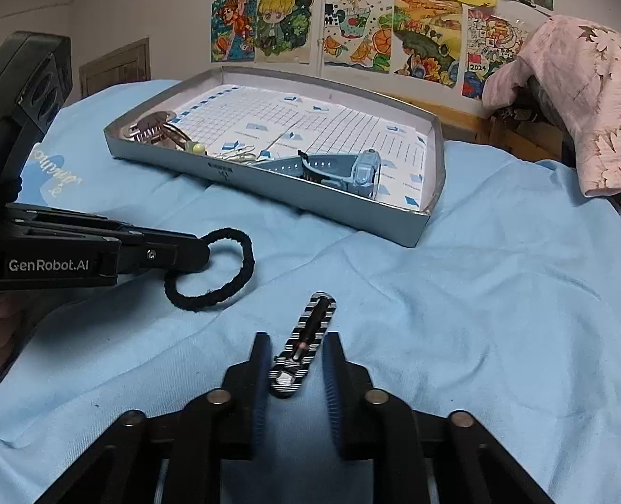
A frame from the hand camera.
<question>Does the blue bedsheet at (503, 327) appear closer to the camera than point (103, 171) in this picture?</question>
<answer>Yes.</answer>
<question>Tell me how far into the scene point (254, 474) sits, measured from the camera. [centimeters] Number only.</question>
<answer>7.0</answer>
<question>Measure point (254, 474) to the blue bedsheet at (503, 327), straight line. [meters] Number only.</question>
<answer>0.109</answer>
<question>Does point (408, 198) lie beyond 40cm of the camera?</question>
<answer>No.</answer>
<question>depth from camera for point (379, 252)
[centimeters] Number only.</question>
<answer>17.5</answer>
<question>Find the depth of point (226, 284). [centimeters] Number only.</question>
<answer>13.3</answer>
